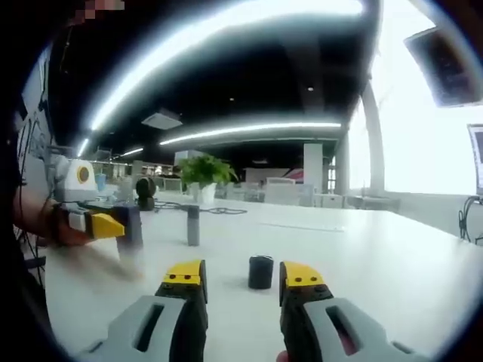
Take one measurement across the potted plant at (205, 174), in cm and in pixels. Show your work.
Actual size ~ 26.7 cm
Endpoints: (188, 186), (224, 162)
Apparent size = sqrt((224 - 188)**2 + (186 - 162)**2) = 43 px
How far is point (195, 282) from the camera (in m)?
0.071
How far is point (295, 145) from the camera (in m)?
4.706
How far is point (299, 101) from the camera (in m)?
2.727
